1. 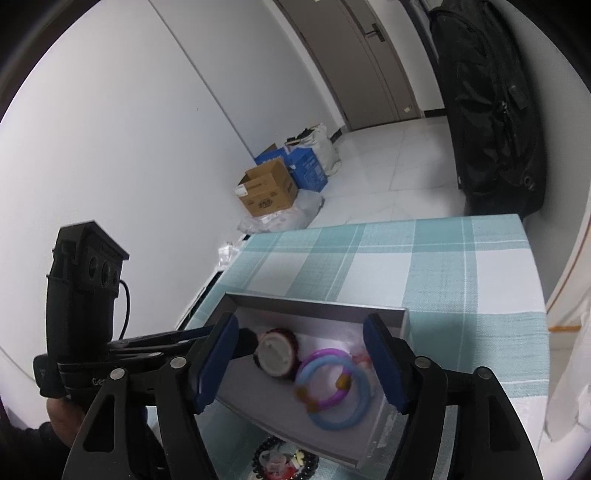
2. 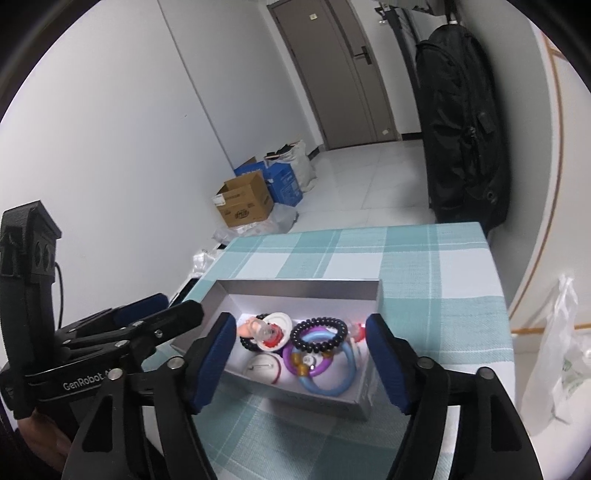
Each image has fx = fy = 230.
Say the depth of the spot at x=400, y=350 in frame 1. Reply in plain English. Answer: Maybe 80 millimeters.
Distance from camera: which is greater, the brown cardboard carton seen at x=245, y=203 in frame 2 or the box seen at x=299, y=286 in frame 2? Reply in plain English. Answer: My answer is the brown cardboard carton.
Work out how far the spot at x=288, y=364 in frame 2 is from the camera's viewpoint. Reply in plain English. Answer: I'd estimate 191 millimeters.
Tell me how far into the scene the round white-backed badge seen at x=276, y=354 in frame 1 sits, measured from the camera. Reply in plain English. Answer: Estimated at 196 millimeters.
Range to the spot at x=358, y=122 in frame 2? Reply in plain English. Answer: Maybe 2078 millimeters.
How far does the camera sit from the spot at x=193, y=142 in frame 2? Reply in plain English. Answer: Close to 1059 millimeters.
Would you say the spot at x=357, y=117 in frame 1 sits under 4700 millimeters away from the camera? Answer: Yes
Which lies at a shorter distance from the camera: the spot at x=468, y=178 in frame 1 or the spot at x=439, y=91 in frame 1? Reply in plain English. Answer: The spot at x=468, y=178 in frame 1 is closer to the camera.
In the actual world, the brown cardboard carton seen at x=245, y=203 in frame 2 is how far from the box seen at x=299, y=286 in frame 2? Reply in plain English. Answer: Roughly 1020 millimeters in a straight line.
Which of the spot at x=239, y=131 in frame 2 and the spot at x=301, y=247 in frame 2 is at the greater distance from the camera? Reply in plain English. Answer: I think the spot at x=239, y=131 in frame 2.
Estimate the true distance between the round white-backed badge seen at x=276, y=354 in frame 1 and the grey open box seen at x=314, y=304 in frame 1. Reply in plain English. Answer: approx 71 millimeters
